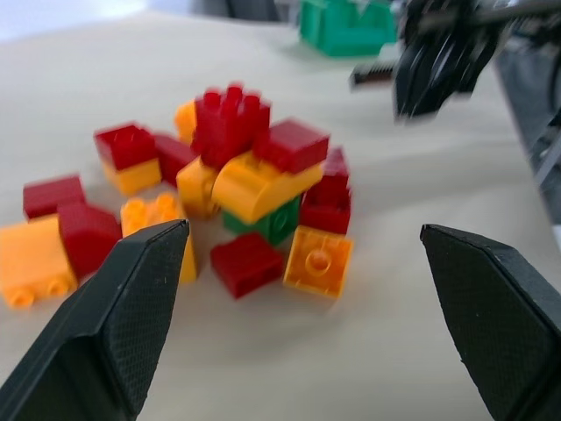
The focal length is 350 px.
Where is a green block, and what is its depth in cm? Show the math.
Position in the image: (275, 227)
Endpoints: (231, 231), (297, 218)
Size in pixels = sqrt((297 - 231)**2 + (231 - 218)**2) = 67 px
True size ~ 4.3 cm
Depth = focal length * true size / size in pixels = 350 * 4.3 / 67 = 22.5 cm
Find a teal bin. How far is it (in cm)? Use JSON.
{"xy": [320, 17], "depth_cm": 51.7}
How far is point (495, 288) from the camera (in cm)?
6.9
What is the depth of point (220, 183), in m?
0.19
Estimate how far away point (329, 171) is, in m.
0.23
